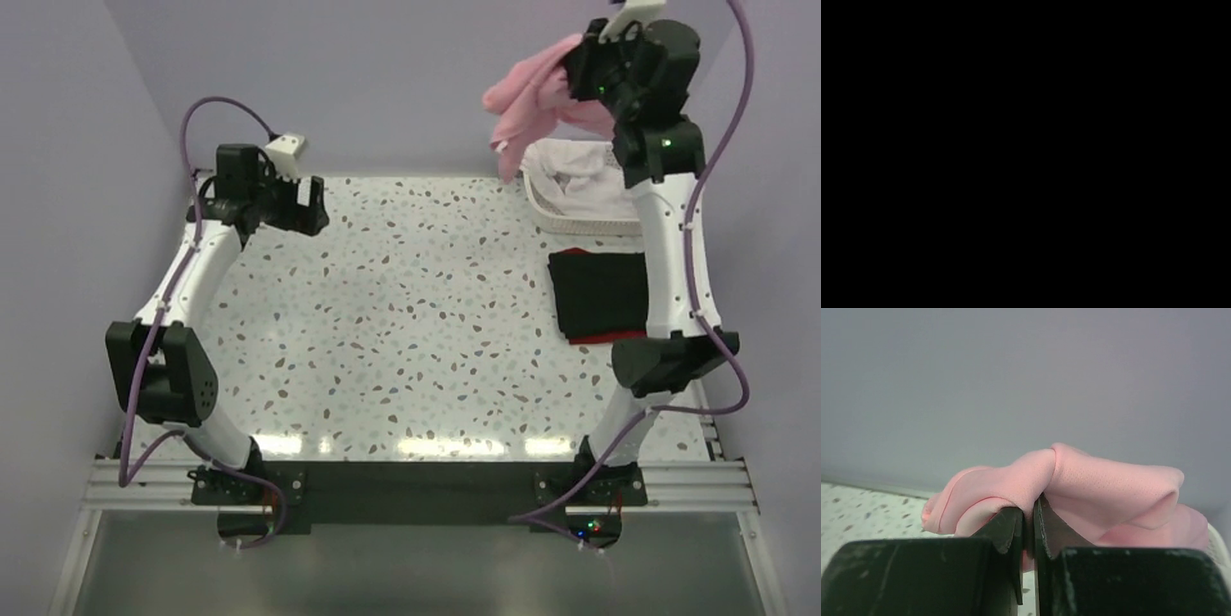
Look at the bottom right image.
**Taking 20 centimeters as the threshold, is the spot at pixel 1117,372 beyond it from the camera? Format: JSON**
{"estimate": true}

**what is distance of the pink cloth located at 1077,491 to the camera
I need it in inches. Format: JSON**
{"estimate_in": 5.9}

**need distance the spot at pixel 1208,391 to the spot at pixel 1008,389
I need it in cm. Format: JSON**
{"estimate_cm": 30.2}

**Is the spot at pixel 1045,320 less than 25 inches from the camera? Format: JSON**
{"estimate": true}

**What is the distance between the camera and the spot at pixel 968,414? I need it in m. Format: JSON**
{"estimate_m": 0.482}

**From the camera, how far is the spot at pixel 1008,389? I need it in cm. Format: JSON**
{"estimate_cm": 42.3}

